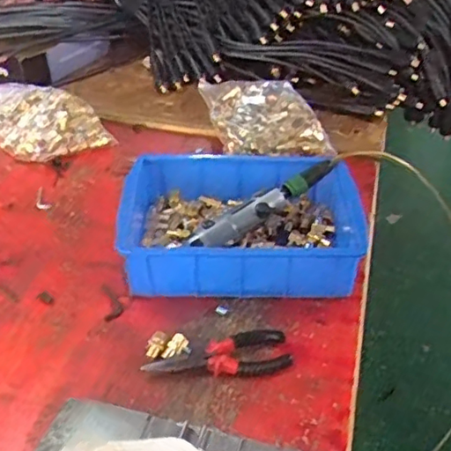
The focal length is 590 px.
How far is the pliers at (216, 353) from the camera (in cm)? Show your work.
Edges: (154, 371), (288, 353)
Real size across the view ≈ 14.7 cm
Size in pixels = √((288 - 154)² + (371 - 353)²) = 135 px
Distance = focal length · real size / size in pixels = 590 · 14.7 / 135 = 64.2 cm
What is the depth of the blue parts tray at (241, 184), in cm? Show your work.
Edges: (115, 226), (367, 226)
Real size across the view ≈ 33.0 cm
Size in pixels = 367 - 115 = 252 px
Distance = focal length · real size / size in pixels = 590 · 33.0 / 252 = 77.3 cm
